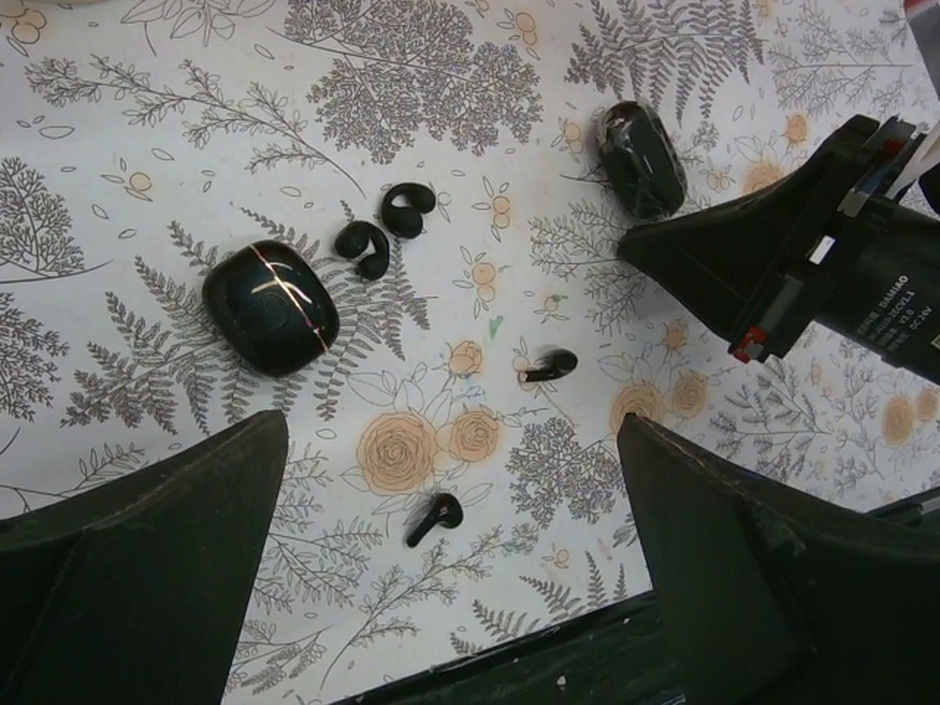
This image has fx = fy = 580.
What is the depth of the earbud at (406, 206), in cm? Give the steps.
Actual span: about 2.6 cm
Edges: (392, 231), (419, 184)
Apparent span = sqrt((419 - 392)^2 + (231 - 184)^2) = 54 px
Distance from the camera = focal length * actual span / apparent span = 580 * 2.6 / 54 = 27.9 cm
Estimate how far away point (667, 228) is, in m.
0.291
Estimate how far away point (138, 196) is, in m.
0.228
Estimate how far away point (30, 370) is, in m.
0.216
